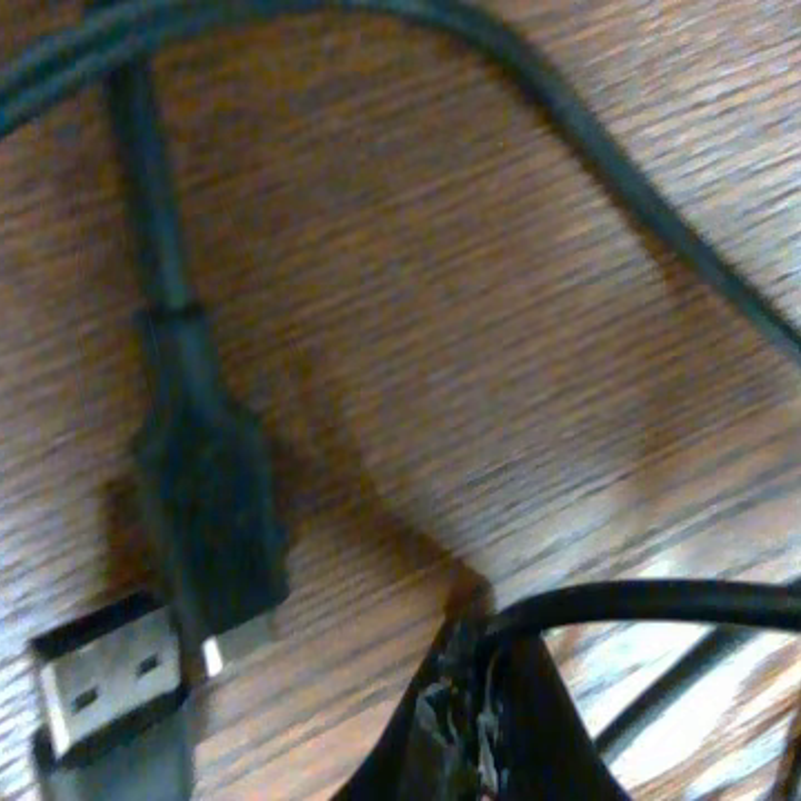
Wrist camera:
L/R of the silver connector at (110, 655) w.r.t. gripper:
Left.
